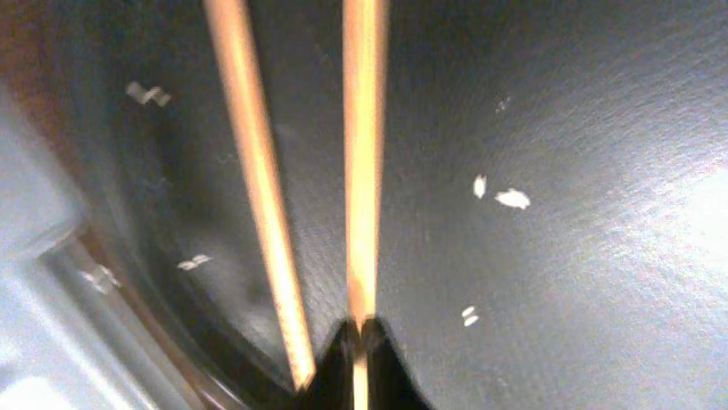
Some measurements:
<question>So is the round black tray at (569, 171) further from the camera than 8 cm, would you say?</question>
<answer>Yes.</answer>
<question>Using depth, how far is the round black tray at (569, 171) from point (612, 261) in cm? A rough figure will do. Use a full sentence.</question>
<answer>Measured point to point, the round black tray at (569, 171) and point (612, 261) are 5 cm apart.</answer>
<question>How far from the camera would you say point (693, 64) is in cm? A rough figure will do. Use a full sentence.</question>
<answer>Looking through the camera, point (693, 64) is about 12 cm away.</answer>
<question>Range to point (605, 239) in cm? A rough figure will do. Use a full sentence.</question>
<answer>Measured from the camera, point (605, 239) is 15 cm away.</answer>
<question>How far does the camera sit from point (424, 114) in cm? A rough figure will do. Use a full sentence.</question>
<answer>The distance between the lens and point (424, 114) is 13 cm.</answer>
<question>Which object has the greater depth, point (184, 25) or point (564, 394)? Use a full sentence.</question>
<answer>Between point (564, 394) and point (184, 25), the one that lies farther from the camera is point (564, 394).</answer>
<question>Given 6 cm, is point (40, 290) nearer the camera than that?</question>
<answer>No.</answer>
